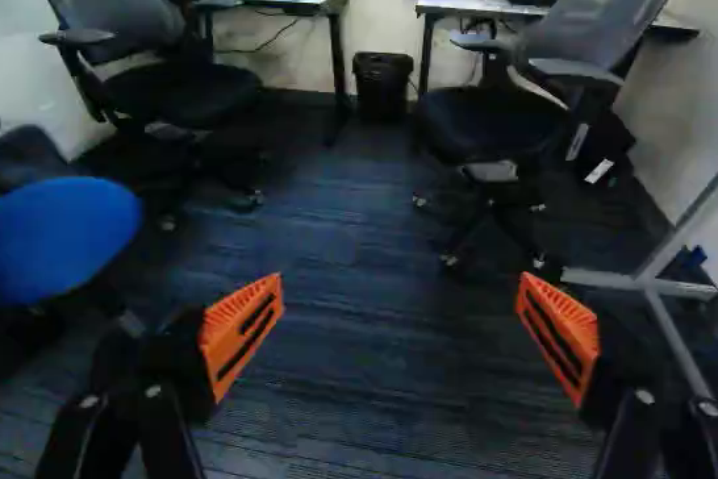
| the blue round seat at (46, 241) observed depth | 0.56 m |
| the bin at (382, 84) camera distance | 1.95 m |
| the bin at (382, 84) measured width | 0.32 m |
